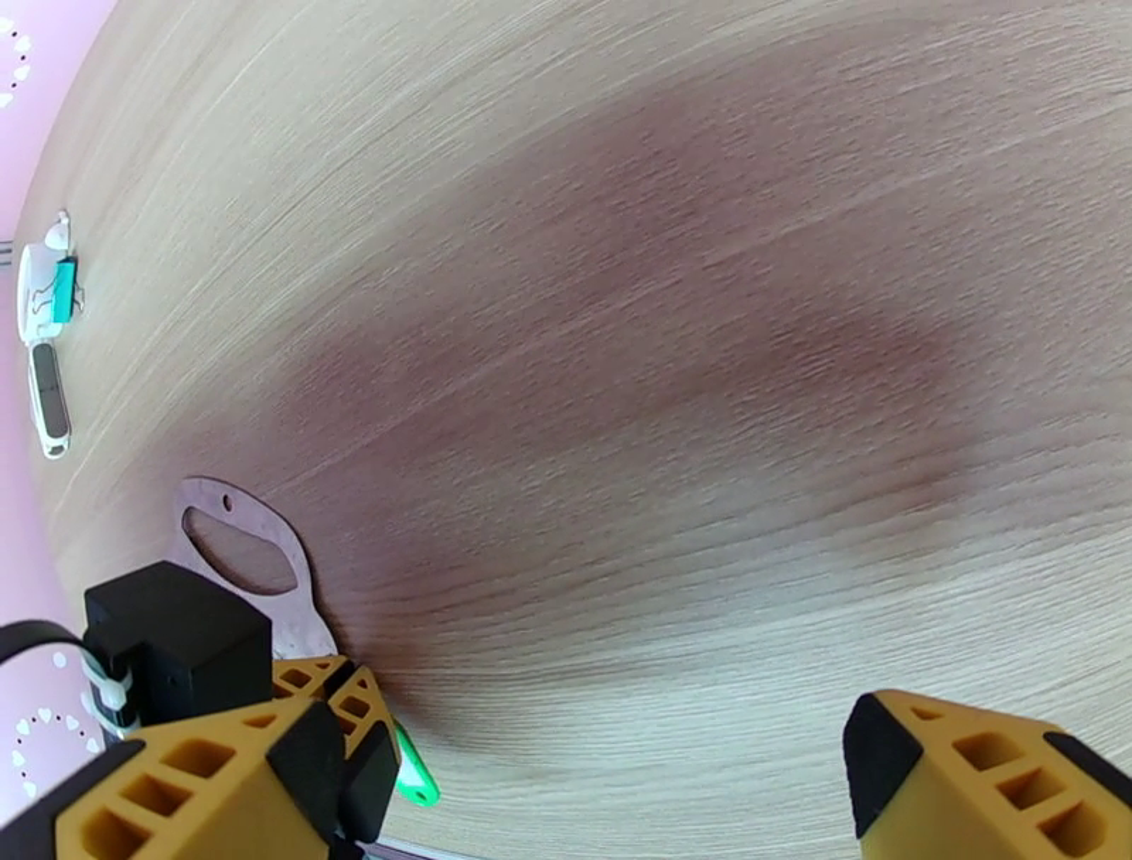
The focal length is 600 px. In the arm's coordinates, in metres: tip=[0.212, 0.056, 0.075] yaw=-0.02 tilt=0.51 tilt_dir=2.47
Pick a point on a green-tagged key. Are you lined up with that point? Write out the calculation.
Green-tagged key: pixel (413, 777)
Where the gripper would land: (701, 592)
Error right in the image ~ -0.115 m
Error up in the image ~ -0.113 m
Image right, in the arm's axes = (cos(yaw), sin(yaw)) = (cos(-0.02), sin(-0.02)) = (1.000, -0.020)
Image up, in the arm's axes = (-sin(yaw), cos(yaw)) = (0.020, 1.000)
Move = error right * image right + error up * image up = -0.115 * (1.000, -0.020) + (-0.113) * (0.020, 1.000) = (-0.117, -0.111) m
New position = tip + move = (0.212, 0.056) + (-0.117, -0.111) = (0.095, -0.055) m
Length of the move = sqrt((-0.117)**2 + (-0.111)**2) = 0.161 m
Lined up (within 0.02 m)? 0.161 >= 0.02, so no
